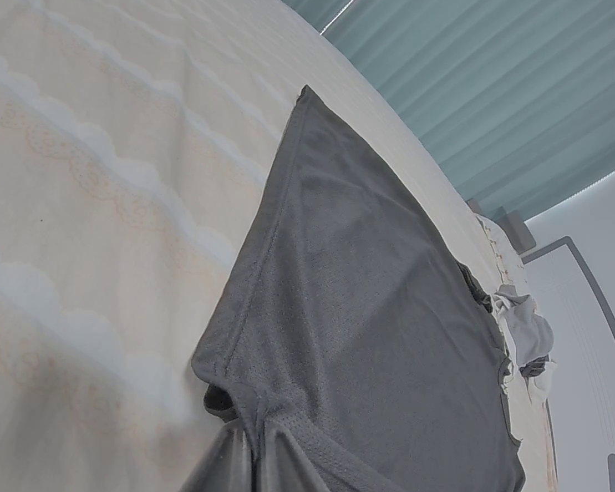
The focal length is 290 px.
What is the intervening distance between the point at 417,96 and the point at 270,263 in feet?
5.285

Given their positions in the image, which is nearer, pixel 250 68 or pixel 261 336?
pixel 261 336

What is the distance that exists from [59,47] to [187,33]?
0.161 m

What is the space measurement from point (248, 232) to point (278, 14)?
0.823 m

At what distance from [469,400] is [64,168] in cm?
43.6

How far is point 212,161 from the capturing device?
175 mm

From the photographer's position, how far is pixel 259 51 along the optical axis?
37.0 cm

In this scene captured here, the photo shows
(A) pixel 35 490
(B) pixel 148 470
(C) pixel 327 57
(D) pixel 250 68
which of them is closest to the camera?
(A) pixel 35 490

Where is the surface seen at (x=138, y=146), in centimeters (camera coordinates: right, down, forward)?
(-8.8, -5.6, 13.5)

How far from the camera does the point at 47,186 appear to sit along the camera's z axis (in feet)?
0.294

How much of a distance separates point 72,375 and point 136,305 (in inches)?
1.45

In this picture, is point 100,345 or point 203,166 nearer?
point 100,345

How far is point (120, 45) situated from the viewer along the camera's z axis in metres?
0.165

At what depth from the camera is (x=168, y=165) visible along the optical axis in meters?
0.146

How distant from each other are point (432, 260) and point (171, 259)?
0.360m

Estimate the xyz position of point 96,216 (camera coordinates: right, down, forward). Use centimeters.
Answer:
(-8.8, -1.5, 10.2)

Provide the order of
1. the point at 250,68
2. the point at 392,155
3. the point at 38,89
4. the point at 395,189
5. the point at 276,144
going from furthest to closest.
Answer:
the point at 392,155 → the point at 395,189 → the point at 250,68 → the point at 276,144 → the point at 38,89

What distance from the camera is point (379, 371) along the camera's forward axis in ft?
0.630

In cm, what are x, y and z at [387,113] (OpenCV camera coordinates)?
(26.1, -41.7, 88.7)

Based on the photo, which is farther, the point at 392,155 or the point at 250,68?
the point at 392,155

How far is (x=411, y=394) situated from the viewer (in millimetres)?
213

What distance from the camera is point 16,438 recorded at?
0.157 feet

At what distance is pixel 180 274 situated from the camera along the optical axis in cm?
12.2
